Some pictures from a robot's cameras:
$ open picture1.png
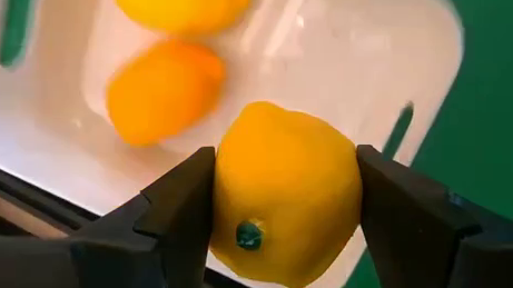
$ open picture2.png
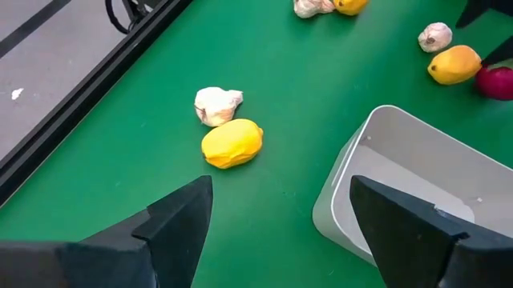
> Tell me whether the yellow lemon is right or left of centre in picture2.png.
right
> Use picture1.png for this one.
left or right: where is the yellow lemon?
left
